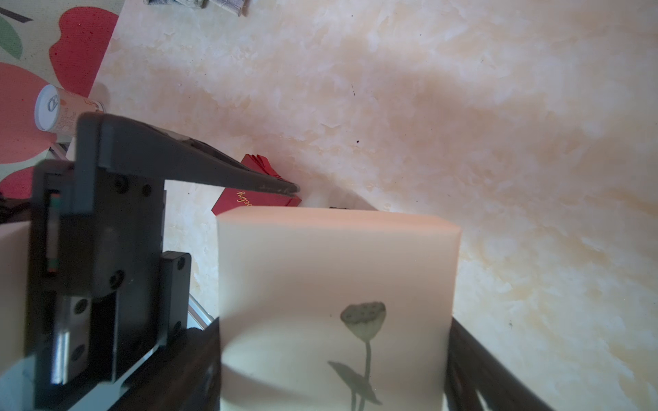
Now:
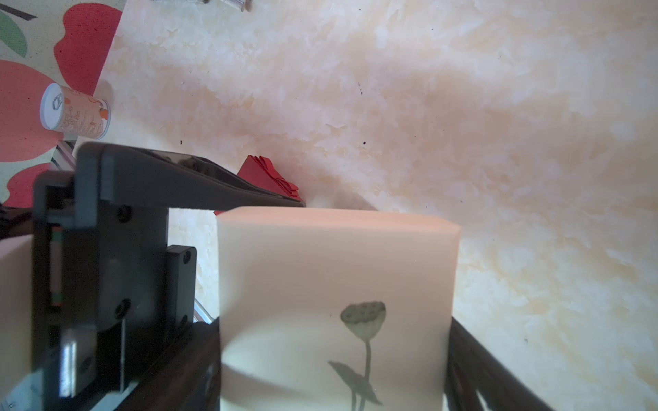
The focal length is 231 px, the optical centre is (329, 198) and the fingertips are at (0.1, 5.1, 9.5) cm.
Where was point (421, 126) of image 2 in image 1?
[410, 125]
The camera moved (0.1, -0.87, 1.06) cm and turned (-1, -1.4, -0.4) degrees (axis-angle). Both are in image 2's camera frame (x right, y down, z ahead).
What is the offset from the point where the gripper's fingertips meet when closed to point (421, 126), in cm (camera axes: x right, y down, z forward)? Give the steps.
Same point in image 1: (410, 125)
Lens distortion: small
Corrected for the turn = (410, 125) rotated by (1, 1.4, 0.4) degrees = (417, 120)
Shift in y = 120 - 126 = -6 px, too small to triangulate
Depth by eye: about 24.1 cm
Right of the camera: about 9.5 cm
Down from the camera: about -7.1 cm
From the fingertips = (right, down, depth) - fingertips = (9.5, -7.1, 24.1) - (0.1, 5.1, 9.5) = (9.4, -12.2, 14.6) cm
Between the fingers? no
